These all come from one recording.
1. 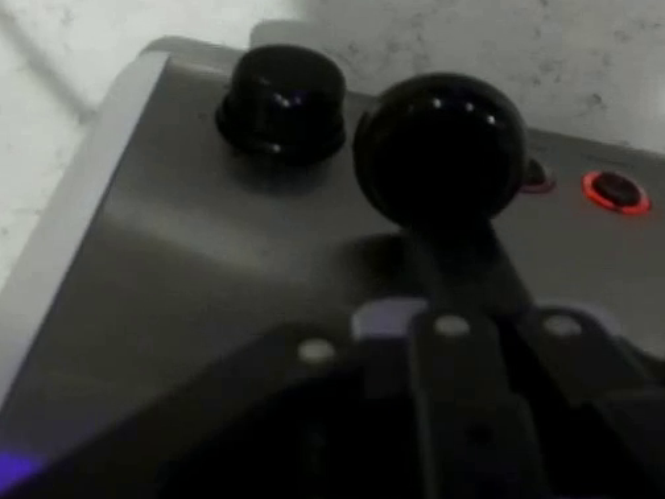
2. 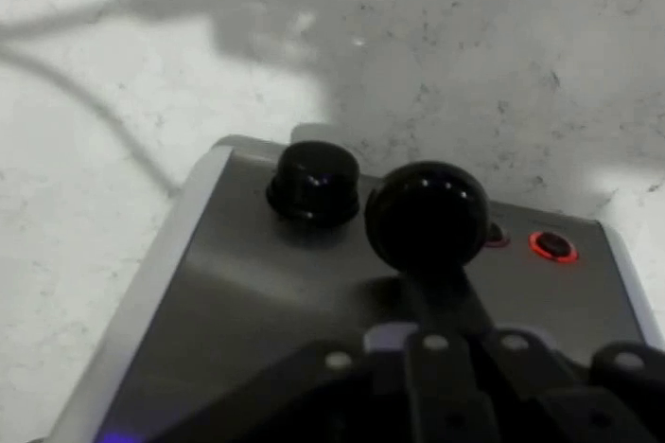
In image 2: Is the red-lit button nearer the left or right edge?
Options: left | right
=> right
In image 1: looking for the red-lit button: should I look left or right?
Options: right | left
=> right
